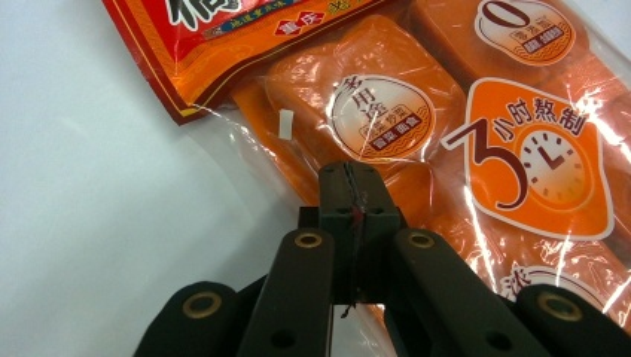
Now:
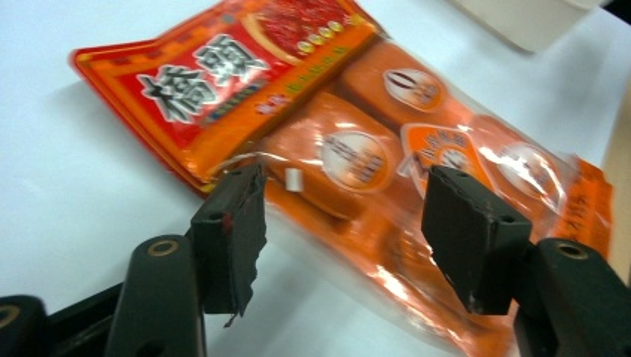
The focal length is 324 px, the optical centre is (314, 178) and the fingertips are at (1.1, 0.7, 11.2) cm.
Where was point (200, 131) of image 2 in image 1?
[202, 43]
